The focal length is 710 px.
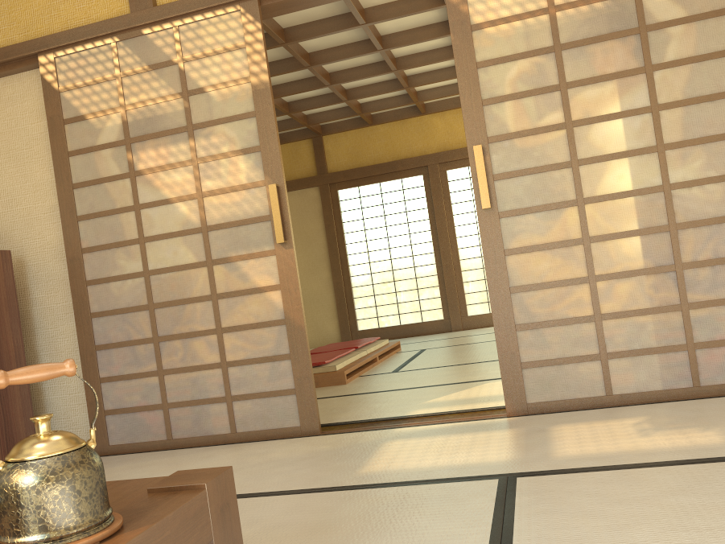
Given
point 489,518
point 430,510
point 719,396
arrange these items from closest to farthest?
1. point 489,518
2. point 430,510
3. point 719,396

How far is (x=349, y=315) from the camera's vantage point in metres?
9.77

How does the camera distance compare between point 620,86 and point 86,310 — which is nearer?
point 620,86

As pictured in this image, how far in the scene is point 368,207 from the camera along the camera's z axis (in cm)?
972

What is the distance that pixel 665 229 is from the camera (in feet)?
10.6

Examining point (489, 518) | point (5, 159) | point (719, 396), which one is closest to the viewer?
point (489, 518)

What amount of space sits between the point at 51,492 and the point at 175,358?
9.03 ft

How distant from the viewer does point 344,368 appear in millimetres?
5637

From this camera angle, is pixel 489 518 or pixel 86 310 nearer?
pixel 489 518

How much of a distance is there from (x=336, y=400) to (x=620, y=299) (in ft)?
6.80

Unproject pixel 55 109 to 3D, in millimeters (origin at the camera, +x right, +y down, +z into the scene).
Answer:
(-1699, -898, 3944)

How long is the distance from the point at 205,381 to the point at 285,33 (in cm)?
358

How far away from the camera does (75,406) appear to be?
405 cm

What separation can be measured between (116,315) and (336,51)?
12.8ft

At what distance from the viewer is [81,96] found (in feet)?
12.9

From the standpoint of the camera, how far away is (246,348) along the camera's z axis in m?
3.70

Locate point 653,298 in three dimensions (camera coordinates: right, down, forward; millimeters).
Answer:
(1319, 119, 3253)

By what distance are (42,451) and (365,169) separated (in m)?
8.71

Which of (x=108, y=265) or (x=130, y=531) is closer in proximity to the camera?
(x=130, y=531)

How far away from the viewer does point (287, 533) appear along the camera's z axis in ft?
6.91

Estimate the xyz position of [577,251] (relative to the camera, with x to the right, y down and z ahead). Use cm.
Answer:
(100, -9, 333)

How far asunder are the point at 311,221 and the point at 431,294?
6.42 ft

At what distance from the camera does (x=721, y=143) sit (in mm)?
3189
